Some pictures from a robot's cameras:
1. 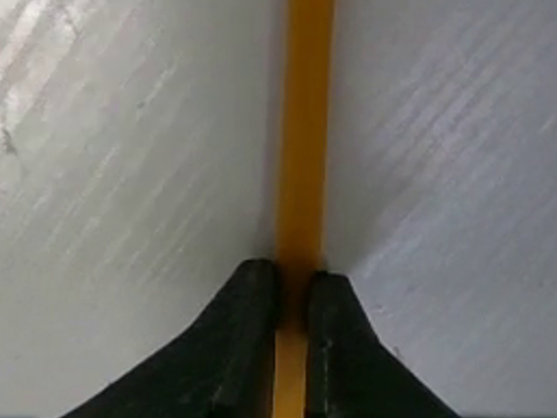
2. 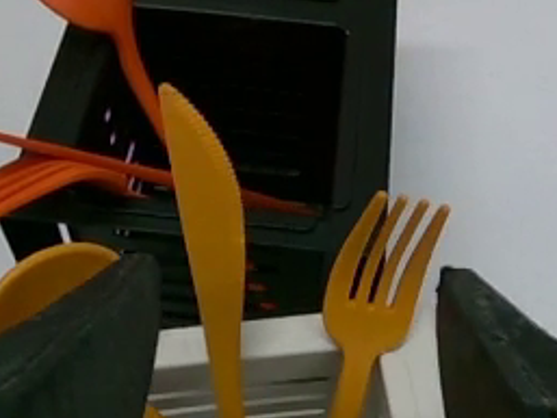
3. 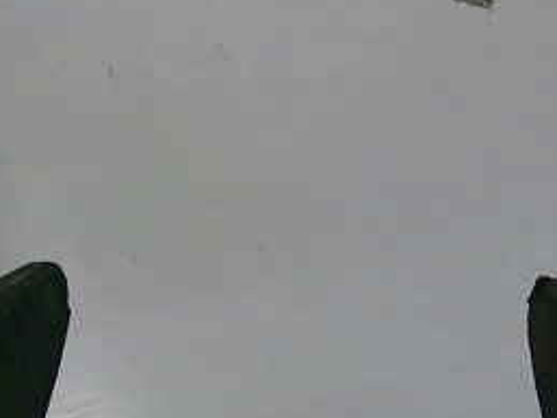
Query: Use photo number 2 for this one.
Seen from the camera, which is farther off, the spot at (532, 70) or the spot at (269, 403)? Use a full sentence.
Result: Ranking the spot at (532, 70) and the spot at (269, 403) by depth, the farther comes out as the spot at (532, 70).
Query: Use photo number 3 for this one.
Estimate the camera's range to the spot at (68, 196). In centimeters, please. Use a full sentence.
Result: From where the picture was taken, the spot at (68, 196) is about 44.0 cm away.
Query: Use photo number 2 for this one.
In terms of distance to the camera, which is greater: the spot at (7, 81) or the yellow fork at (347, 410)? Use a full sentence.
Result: Between the spot at (7, 81) and the yellow fork at (347, 410), the one lying at greater depth is the spot at (7, 81).
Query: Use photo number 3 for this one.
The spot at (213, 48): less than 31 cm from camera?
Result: no
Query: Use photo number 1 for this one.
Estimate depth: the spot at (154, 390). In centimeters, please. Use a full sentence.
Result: The spot at (154, 390) appears at a camera distance of 9.0 cm.
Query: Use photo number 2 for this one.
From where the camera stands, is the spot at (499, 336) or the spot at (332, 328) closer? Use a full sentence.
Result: Comparing the spot at (499, 336) with the spot at (332, 328), the nearer to the camera is the spot at (499, 336).
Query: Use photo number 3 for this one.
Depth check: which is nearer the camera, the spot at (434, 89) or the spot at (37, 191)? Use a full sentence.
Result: Looking at the spot at (434, 89) and the spot at (37, 191), the camera sits closer to the spot at (37, 191).
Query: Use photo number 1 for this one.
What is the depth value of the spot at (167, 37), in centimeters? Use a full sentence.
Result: The distance from the camera to the spot at (167, 37) is 13.1 cm.
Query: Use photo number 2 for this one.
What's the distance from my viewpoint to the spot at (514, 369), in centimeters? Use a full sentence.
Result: The z-distance from the camera to the spot at (514, 369) is 9.4 cm.
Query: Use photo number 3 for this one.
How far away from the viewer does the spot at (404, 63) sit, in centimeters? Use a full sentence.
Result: The range from the camera to the spot at (404, 63) is 51.1 cm.
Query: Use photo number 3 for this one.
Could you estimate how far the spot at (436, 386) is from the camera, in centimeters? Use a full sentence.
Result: The distance between the lens and the spot at (436, 386) is 45.0 cm.
